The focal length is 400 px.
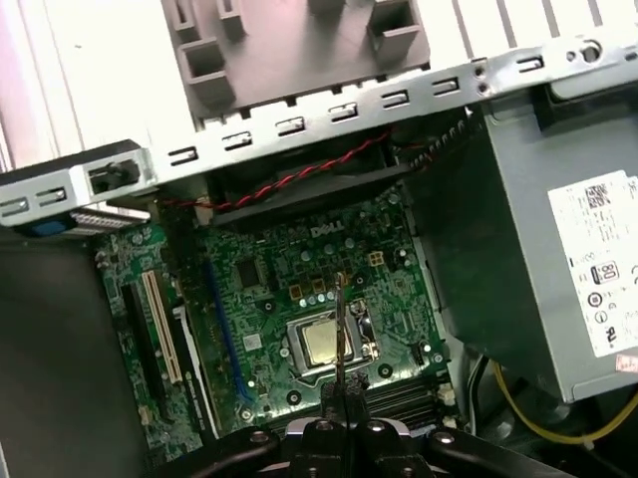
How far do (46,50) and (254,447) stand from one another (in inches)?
14.64

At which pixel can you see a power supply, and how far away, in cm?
(559, 249), 17.6 cm

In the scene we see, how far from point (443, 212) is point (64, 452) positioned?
0.842ft

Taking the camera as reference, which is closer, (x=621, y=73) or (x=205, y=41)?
(x=621, y=73)

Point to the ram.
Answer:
(340, 330)

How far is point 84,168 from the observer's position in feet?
0.506

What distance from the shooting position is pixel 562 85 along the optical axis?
0.541ft

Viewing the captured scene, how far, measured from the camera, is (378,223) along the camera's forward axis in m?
0.317

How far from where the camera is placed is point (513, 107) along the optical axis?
0.576 ft

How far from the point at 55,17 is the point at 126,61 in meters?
0.069

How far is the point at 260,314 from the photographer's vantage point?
1.023 feet

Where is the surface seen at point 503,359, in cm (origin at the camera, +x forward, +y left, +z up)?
(22.6, -10.7, -6.7)

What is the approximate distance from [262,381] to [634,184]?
26.7cm

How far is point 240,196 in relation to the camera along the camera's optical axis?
0.173 metres

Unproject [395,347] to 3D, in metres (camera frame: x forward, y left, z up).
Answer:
(0.315, -0.062, -0.082)

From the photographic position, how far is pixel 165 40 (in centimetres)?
32.7

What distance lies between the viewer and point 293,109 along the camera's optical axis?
0.157 metres

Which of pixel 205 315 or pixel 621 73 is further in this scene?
pixel 205 315

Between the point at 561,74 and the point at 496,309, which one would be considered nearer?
the point at 561,74
